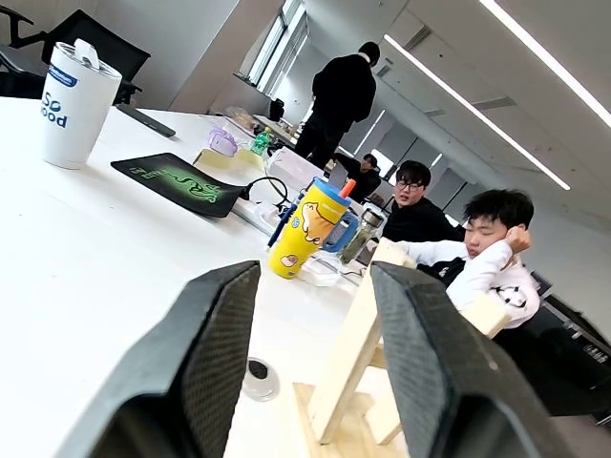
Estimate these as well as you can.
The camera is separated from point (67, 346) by 0.255m.
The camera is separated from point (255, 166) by 1.183m.
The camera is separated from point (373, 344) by 0.258m.
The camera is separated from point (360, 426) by 0.332m.
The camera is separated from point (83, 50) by 0.399m.
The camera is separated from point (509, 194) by 1.014m.
